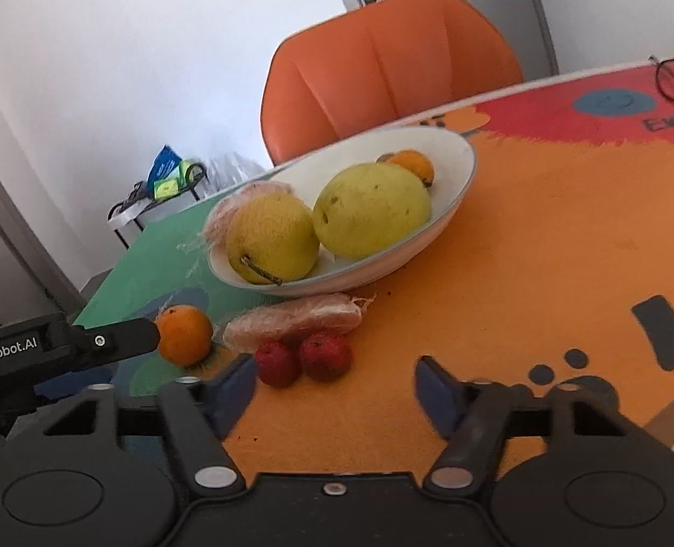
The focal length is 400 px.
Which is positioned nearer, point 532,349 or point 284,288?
point 532,349

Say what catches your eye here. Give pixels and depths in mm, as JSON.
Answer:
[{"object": "bowl", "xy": [458, 153], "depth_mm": 263}, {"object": "mat", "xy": [566, 245], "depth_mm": 202}]

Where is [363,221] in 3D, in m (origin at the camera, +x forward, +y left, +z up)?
(0.204, -0.014, 0.027)

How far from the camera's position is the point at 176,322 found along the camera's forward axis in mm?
240

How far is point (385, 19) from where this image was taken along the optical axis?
636 millimetres

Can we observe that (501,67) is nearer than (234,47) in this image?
Yes

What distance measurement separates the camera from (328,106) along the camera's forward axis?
69.8 cm

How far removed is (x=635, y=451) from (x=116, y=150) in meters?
2.428

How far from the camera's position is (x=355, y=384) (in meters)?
0.192

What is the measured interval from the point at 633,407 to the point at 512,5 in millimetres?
1939

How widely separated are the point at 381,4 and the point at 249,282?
67.4 cm

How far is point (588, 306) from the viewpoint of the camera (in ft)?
0.543

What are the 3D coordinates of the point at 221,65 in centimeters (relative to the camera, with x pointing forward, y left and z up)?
(168.1, 55.1, 99.1)

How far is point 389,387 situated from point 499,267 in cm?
9.3

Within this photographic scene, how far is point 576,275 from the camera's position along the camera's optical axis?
0.600 feet

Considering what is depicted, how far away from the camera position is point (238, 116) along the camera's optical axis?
1.835m

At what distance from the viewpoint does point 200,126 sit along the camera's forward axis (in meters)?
1.872
